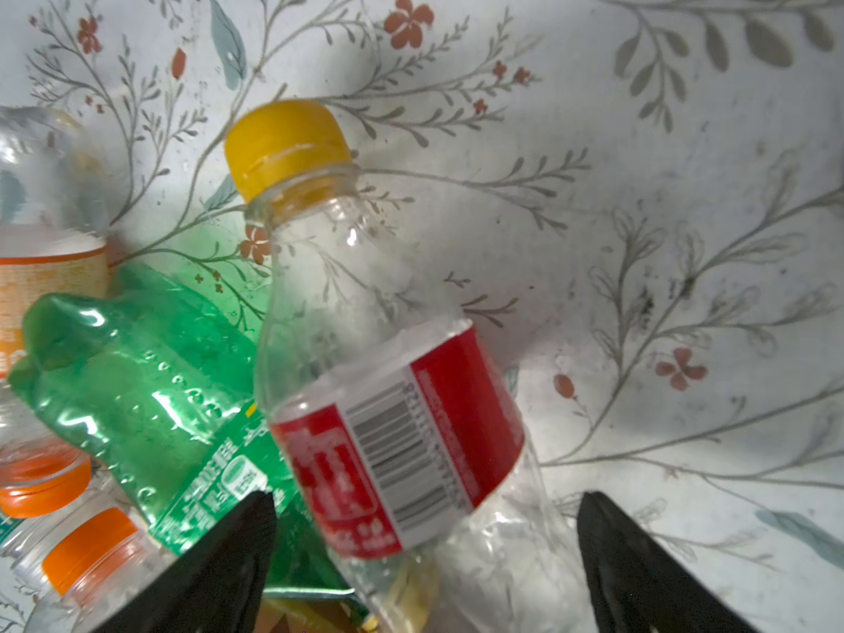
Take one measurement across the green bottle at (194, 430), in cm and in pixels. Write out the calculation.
True size ~ 13.0 cm
Edges: (63, 294), (351, 593)
Size in the image = sqrt((351 - 63)**2 + (593 - 294)**2) = 415 px
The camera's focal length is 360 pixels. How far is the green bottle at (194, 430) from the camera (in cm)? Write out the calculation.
Distance = focal length * true size / size in the image = 360 * 13.0 / 415 = 11.3 cm
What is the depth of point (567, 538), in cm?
12.5
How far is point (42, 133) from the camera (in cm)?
15.2
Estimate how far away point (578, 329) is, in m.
0.11
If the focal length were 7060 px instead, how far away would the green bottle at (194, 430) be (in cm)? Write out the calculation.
Distance = focal length * true size / size in the image = 7060 * 13.0 / 415 = 221.2 cm
